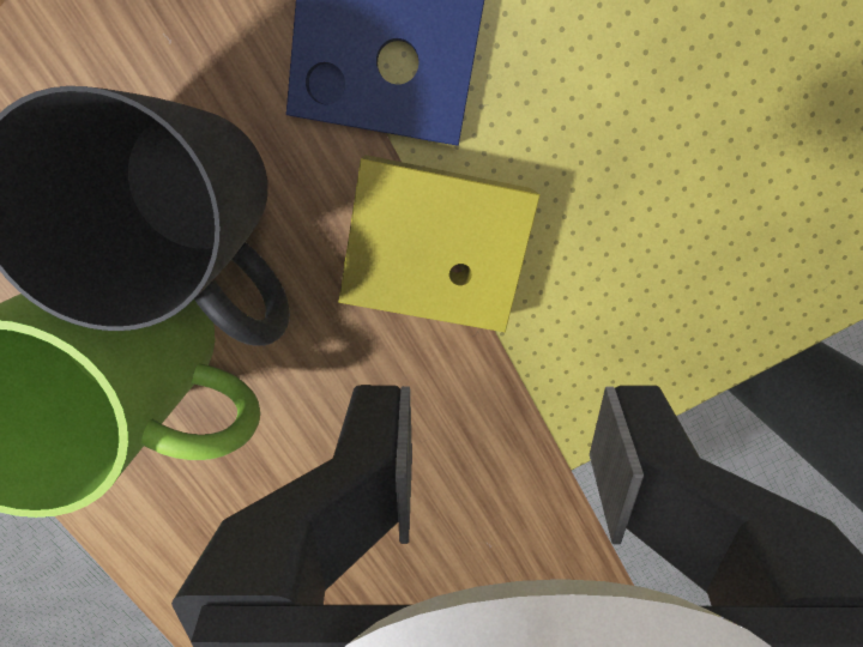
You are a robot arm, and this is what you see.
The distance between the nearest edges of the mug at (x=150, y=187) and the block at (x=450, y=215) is 0.9 inches.
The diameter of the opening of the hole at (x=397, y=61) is 0.7 inches.
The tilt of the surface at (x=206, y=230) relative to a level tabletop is 0°.
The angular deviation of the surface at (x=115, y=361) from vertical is 0°.
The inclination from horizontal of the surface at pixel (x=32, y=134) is 87°.
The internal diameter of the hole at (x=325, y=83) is 0.7 inches.
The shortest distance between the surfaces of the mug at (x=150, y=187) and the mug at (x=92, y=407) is 0.2 inches.
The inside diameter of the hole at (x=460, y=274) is 0.4 inches.
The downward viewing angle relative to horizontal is 71°.
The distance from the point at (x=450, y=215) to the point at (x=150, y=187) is 5.4 inches.
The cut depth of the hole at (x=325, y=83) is 0.3 inches.
